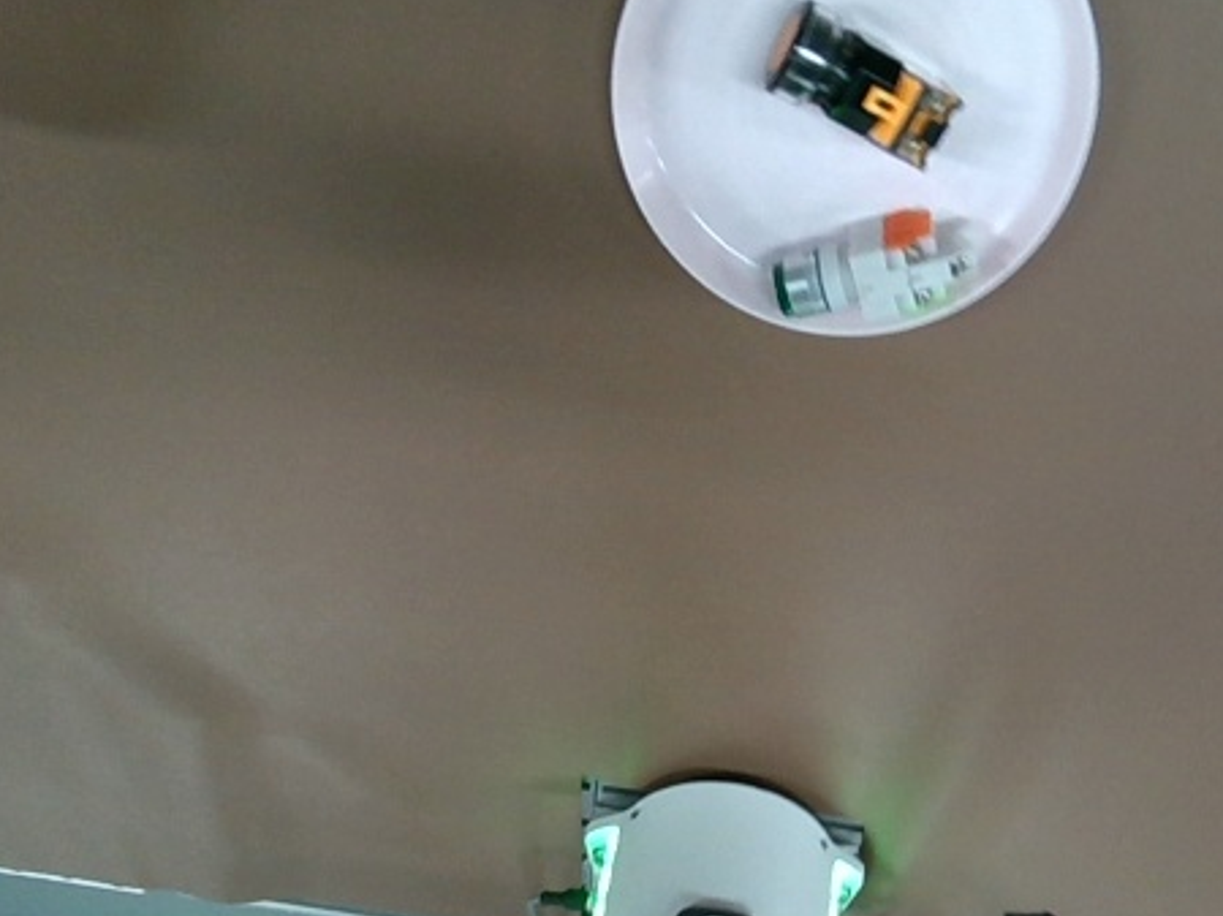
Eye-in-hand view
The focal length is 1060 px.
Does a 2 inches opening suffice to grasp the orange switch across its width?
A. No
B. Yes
B. Yes
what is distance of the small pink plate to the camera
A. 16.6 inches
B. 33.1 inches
A. 16.6 inches
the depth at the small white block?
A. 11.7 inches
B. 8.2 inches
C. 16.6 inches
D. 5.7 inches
C. 16.6 inches
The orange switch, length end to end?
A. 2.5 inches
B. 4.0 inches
A. 2.5 inches
